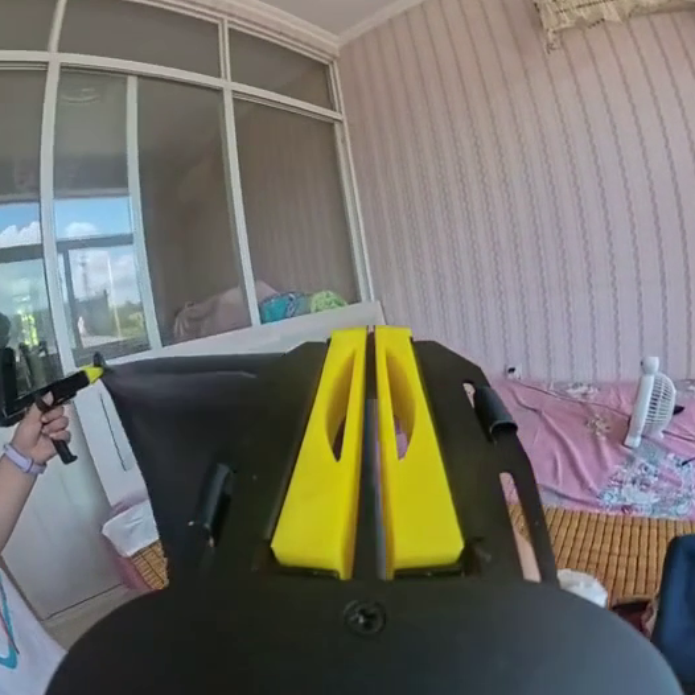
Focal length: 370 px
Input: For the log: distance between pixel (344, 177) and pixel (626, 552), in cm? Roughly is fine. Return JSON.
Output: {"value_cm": 323}
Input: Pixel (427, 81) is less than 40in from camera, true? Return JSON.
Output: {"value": false}
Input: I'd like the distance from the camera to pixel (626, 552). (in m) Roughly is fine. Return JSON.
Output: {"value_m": 0.89}
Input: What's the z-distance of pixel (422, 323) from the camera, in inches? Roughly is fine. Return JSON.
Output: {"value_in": 124}
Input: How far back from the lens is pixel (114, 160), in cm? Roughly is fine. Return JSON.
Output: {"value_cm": 166}
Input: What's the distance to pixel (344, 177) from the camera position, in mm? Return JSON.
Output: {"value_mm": 3072}
